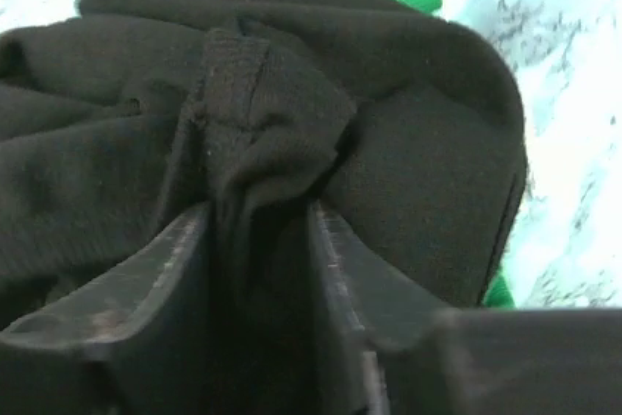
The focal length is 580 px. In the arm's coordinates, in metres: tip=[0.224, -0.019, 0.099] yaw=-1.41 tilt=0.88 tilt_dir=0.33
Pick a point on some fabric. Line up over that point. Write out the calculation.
Fabric: pixel (253, 99)
Going straight down, the gripper lands at: (261, 216)
Gap right in the image ≈ 0.005 m
Gap up in the image ≈ 0.029 m
Image right, in the arm's axes = (cos(yaw), sin(yaw)) = (cos(-1.41), sin(-1.41)) = (0.160, -0.987)
Image up, in the arm's axes = (-sin(yaw), cos(yaw)) = (0.987, 0.160)
Move = gap right * image right + gap up * image up = 0.005 * (0.160, -0.987) + 0.029 * (0.987, 0.160) = (0.029, 0.000) m
Goal = tip + move = (0.224, -0.019) + (0.029, 0.000) = (0.253, -0.019) m
Distance to move = sqrt(0.029^2 + 0.000^2) = 0.029 m
Lined up before moving (within 0.02 m)? 0.029 >= 0.02, so no
